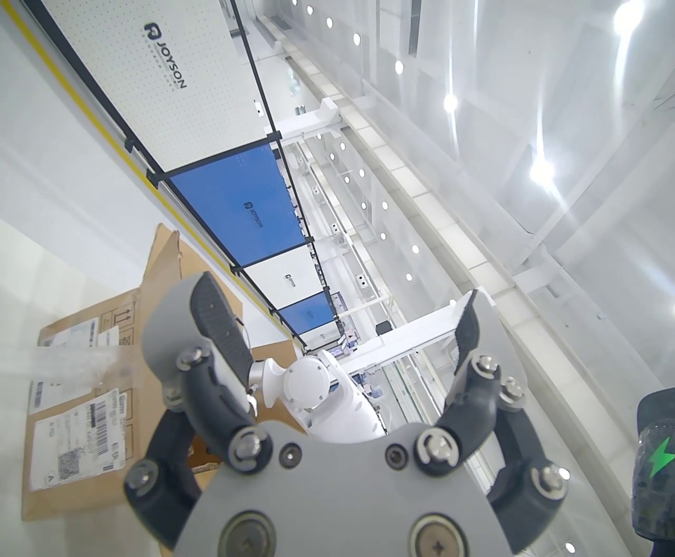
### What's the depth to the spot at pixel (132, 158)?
Estimated at 1.903 m.

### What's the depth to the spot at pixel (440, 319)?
Estimated at 8.458 m.

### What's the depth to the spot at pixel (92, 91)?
Estimated at 1.526 m.

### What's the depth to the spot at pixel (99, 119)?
Estimated at 1.609 m.

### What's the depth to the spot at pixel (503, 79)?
Estimated at 6.697 m.

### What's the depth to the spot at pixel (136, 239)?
Estimated at 1.620 m.

